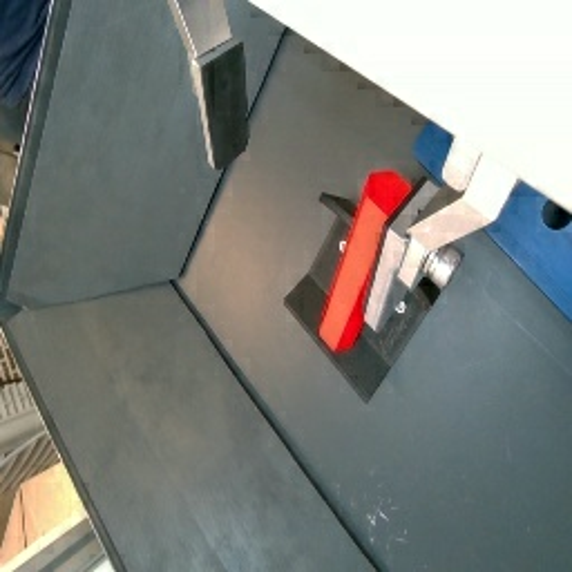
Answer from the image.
<question>What's the camera's distance to the surface at [340, 385]?</question>
<answer>I'd estimate 39.8 centimetres.</answer>
<question>Between the surface at [262, 106] and the surface at [59, 494], how much farther out is the latter?</question>
<answer>Around 162.8 centimetres deeper.</answer>
<question>Estimate how far from the lens the surface at [56, 430] is.</question>
<answer>43.7 centimetres from the camera.</answer>
<question>What distance separates the surface at [262, 106] from the surface at [56, 430]?</question>
<answer>It's about 39.9 centimetres.</answer>
<question>how far the surface at [59, 494] from the surface at [206, 432]</question>
<answer>Approximately 217.2 centimetres.</answer>
<question>Give the depth of the surface at [119, 523] relative to the camera.</question>
<answer>39.6 centimetres from the camera.</answer>
<question>Give me the depth of the surface at [206, 432].</question>
<answer>Roughly 43.4 centimetres.</answer>
<question>Please tell me the depth of the surface at [296, 320] as seen from the camera.</question>
<answer>I'd estimate 42.1 centimetres.</answer>
